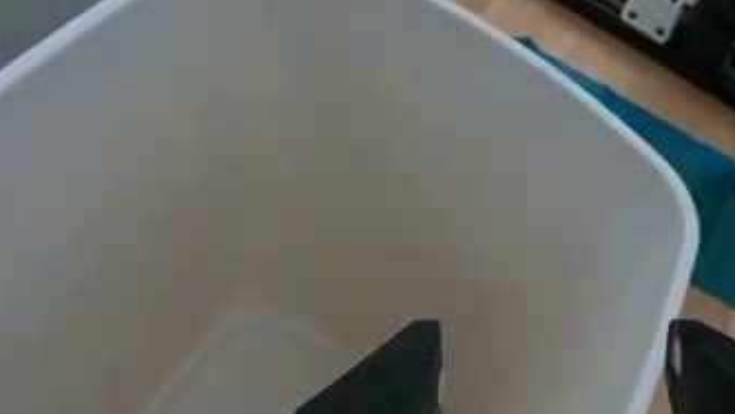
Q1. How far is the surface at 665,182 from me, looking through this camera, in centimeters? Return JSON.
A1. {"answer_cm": 21.2}

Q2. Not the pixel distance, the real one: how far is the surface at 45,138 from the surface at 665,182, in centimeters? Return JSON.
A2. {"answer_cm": 18.1}

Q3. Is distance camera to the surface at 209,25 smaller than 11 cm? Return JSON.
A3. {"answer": false}

